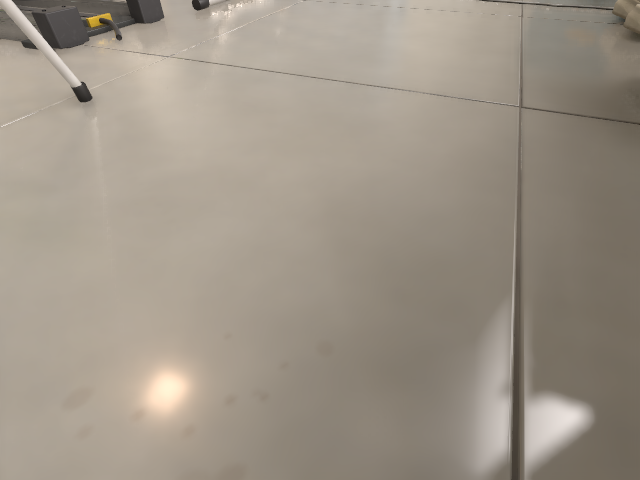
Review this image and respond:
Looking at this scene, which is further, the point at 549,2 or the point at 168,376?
the point at 549,2

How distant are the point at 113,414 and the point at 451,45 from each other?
0.79 metres

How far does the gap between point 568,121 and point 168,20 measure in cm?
90.2

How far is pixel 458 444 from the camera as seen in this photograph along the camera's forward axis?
0.18 meters

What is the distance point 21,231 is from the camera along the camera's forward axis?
297mm

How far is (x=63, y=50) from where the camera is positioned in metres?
0.69

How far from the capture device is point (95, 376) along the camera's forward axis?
0.20 metres

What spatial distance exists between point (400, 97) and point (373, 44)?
27.4 cm

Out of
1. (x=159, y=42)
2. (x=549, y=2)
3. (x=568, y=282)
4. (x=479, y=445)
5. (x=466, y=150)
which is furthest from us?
(x=549, y=2)

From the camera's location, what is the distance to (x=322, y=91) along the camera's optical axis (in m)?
0.52

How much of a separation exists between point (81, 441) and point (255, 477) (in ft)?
0.30

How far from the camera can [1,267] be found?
0.27 m

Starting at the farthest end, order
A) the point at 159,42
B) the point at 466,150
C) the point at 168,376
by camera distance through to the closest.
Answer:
1. the point at 159,42
2. the point at 466,150
3. the point at 168,376

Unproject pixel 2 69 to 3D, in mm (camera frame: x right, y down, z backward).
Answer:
(-546, -293, -605)

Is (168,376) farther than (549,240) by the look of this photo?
No

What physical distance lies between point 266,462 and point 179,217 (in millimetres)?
212

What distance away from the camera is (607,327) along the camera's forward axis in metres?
0.23

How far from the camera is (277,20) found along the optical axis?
865 millimetres

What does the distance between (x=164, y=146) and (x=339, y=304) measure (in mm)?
294

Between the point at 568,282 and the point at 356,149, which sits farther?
the point at 356,149

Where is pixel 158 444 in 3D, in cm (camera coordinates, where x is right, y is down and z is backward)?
(-8.2, 10.3, -17.8)

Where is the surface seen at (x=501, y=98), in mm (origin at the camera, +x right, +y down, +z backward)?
(259, -202, -502)

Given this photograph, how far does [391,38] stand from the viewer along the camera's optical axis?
0.74 metres
